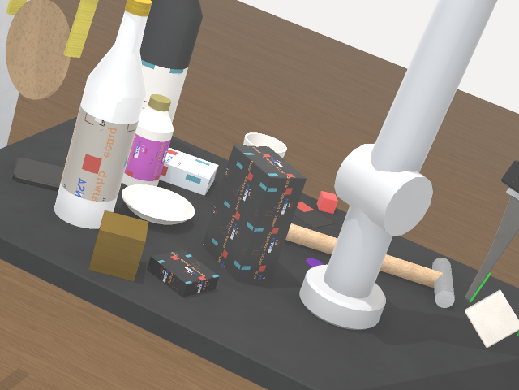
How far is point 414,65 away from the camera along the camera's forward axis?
1359mm

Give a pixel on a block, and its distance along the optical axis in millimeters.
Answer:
[119, 245], 1370 millimeters

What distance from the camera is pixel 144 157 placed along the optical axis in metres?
1.617

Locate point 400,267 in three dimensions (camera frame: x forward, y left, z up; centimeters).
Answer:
(161.8, -19.9, -10.3)

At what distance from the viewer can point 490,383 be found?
1430 mm

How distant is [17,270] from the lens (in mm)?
2976

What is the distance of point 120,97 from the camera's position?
1.409 m

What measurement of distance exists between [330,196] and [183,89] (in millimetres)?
2966

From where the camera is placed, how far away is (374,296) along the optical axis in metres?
1.472

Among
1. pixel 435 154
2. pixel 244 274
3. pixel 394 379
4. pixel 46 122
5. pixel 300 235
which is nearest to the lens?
pixel 394 379

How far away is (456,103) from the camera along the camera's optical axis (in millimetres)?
5747

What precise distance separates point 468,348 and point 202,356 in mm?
377

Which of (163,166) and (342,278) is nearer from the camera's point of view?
(342,278)

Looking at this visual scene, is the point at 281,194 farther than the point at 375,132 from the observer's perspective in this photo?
No

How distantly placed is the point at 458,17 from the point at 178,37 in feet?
1.564

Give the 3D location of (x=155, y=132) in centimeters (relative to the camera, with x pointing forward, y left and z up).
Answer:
(160.3, 14.6, 8.7)

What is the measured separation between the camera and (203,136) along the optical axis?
426.6 centimetres

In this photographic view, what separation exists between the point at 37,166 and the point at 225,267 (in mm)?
308
